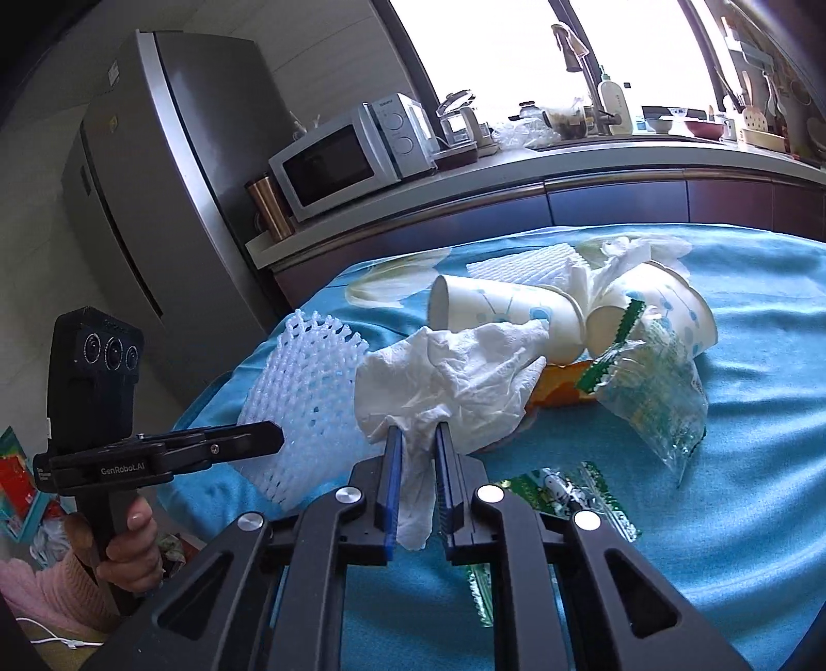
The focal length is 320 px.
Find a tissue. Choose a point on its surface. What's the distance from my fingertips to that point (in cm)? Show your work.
Where the fingertips would meet: at (417, 445), depth ≈ 12.9 cm
Tissue: at (474, 378), depth ≈ 12.6 cm
Ahead = object depth − fingertip depth = 12.6 − 12.9 = -0.3 cm
Right of the fingertips ≈ 2.3 cm
Down from the fingertips ≈ -2.8 cm
Straight-line distance = √(ahead² + right² + down²) = √((-0.3)² + 2.3² + (-2.8)²) = 3.6 cm
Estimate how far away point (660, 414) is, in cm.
11.0
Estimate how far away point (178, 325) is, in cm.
88.4
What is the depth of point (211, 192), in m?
0.64
